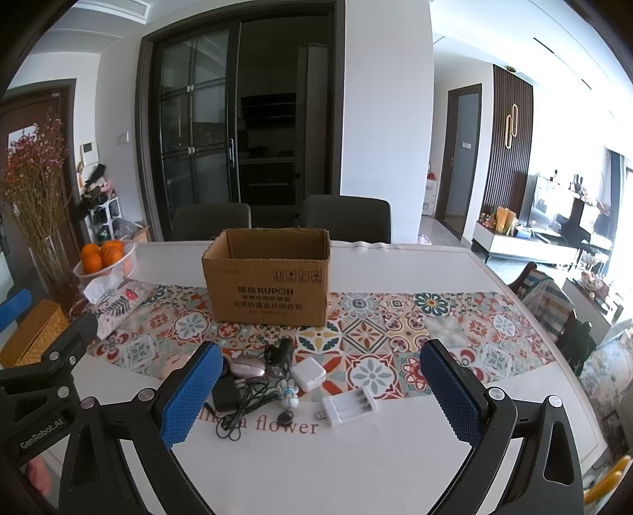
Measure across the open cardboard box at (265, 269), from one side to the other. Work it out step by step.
True size ≈ 20.0 cm
Opposite edges: (264, 324), (266, 228)
Size in pixels = √((266 - 264)² + (324 - 228)²) = 96 px
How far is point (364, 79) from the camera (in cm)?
113.7
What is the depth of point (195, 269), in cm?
65.5
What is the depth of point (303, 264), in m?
0.39
